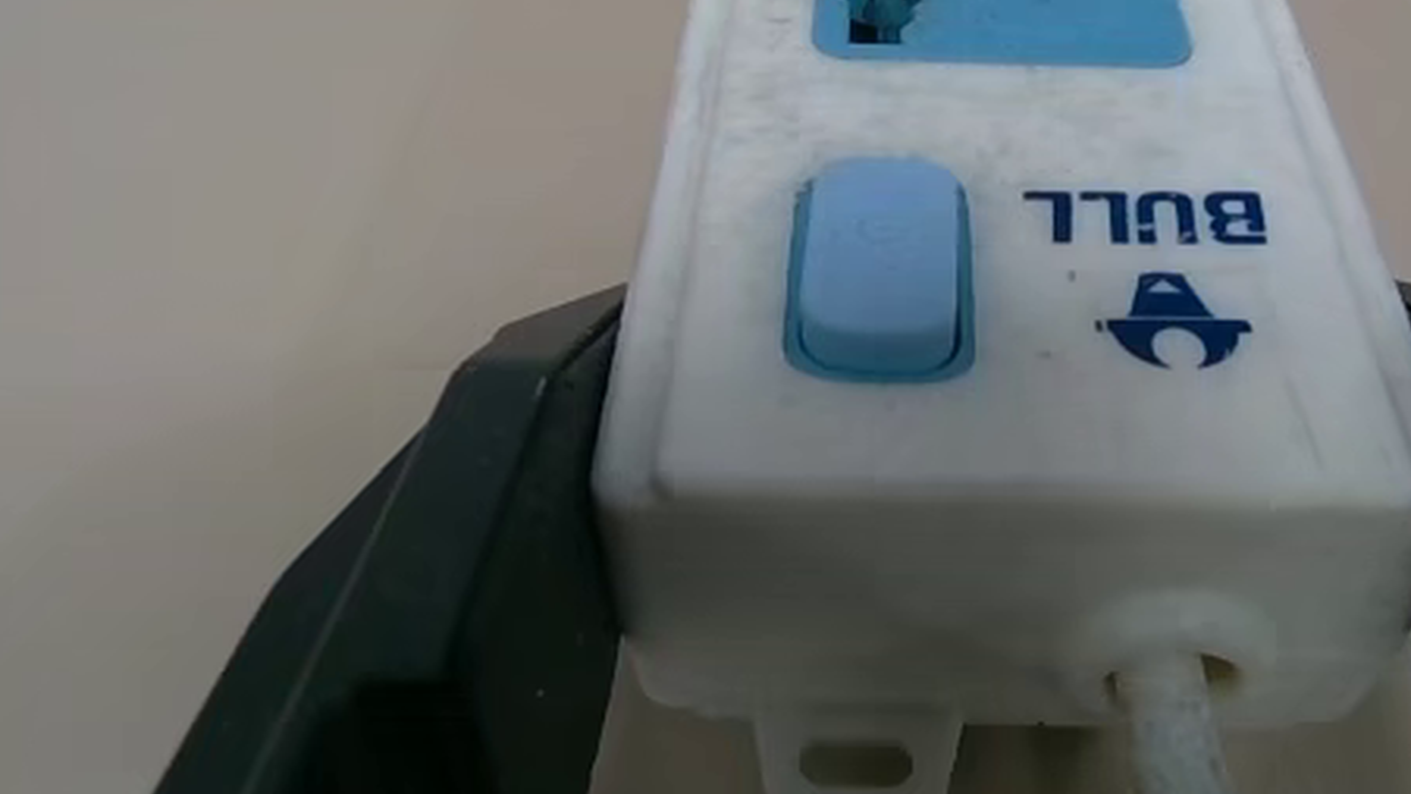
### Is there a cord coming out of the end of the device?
Yes, there is.

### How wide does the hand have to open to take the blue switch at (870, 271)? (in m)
0.012 metres

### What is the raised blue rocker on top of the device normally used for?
Turning the power on or off.

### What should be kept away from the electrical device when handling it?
Water and wet hands.

